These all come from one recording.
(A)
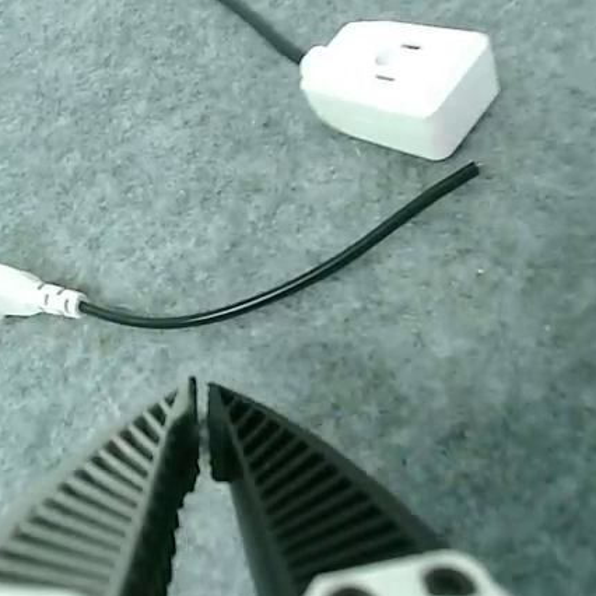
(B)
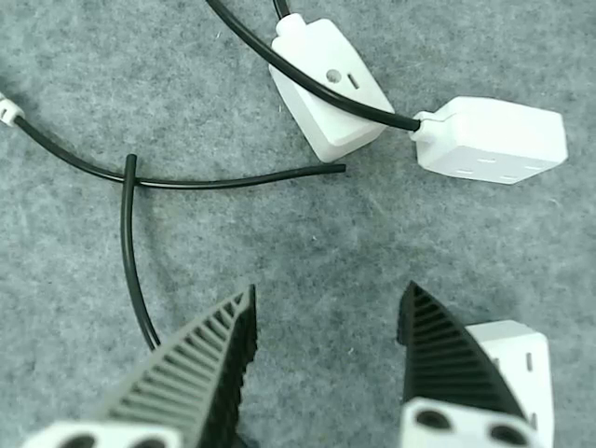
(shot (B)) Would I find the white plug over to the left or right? right
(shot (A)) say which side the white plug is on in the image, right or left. right
